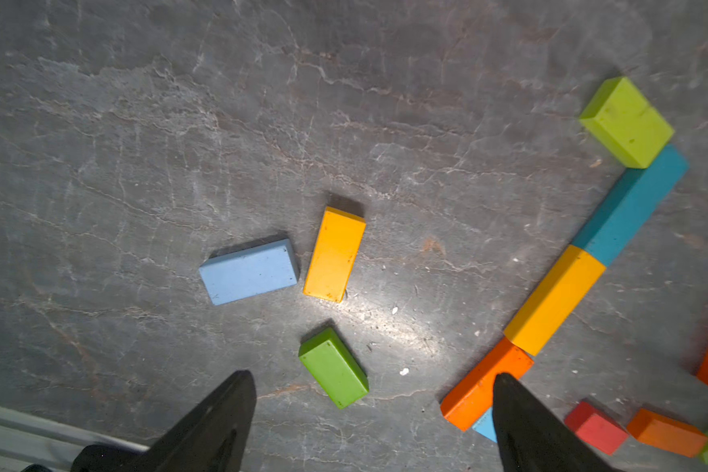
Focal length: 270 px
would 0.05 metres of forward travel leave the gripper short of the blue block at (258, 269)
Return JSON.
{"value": true}

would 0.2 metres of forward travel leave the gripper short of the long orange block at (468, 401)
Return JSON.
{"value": false}

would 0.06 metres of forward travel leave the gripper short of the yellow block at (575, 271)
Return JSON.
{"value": true}

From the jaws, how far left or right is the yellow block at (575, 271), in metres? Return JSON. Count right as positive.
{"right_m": 0.162}

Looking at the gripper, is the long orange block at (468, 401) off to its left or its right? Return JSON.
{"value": "right"}

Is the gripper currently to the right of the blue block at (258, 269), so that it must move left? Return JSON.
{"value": true}

